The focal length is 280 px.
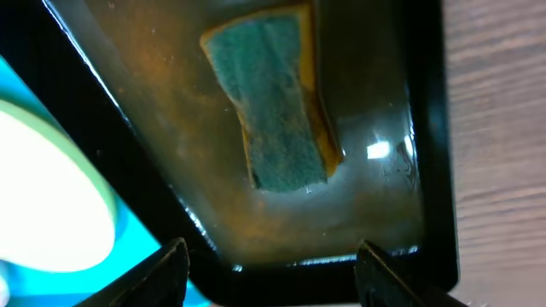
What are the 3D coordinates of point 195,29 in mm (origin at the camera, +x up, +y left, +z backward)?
(67, 41, -150)

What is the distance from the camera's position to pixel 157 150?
0.201 m

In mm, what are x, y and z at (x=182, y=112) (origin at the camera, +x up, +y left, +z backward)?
(26, 58, -181)

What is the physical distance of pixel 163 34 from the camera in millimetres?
155

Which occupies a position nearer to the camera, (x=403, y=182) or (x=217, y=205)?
(x=403, y=182)

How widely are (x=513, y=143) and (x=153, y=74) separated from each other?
219mm

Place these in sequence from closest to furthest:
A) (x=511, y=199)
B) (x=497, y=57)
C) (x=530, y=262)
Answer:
(x=497, y=57) → (x=511, y=199) → (x=530, y=262)

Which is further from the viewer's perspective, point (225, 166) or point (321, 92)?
point (225, 166)

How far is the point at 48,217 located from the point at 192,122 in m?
0.203

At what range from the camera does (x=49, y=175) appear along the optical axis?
23.2cm

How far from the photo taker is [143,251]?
0.276 metres

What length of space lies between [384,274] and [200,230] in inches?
7.51

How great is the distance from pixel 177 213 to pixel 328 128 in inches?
5.37

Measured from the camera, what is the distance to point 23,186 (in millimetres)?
244

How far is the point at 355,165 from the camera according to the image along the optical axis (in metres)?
0.182

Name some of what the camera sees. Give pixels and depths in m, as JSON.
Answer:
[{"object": "sponge", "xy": [274, 111], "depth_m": 0.147}]

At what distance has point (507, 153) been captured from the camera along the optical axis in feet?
0.540

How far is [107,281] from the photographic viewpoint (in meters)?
0.320
